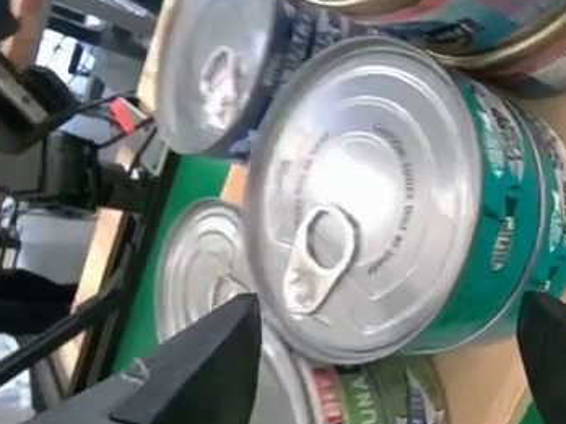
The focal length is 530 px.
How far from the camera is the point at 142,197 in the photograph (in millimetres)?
674

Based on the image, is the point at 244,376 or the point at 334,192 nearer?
the point at 244,376

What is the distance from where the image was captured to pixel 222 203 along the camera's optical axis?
0.24 m

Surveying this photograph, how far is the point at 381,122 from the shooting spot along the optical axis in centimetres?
13.5

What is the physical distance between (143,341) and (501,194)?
639mm

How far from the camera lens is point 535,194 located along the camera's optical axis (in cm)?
12.4

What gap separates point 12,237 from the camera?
6.194 ft

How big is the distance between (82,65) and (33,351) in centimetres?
270.4

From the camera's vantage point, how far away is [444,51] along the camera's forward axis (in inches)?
5.27

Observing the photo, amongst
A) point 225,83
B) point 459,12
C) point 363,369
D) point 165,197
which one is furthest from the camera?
point 165,197

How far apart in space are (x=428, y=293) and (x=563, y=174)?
58mm

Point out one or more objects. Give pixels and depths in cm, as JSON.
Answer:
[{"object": "teal tin", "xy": [402, 220], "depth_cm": 12.6}]

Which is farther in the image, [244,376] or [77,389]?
[77,389]

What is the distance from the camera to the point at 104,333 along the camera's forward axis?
745mm

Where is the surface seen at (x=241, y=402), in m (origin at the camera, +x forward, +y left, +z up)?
(0.088, 0.007, -0.031)

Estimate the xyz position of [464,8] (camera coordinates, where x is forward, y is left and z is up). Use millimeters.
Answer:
(112, -39, 44)

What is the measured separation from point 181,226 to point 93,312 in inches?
19.82

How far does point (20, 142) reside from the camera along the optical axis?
362mm
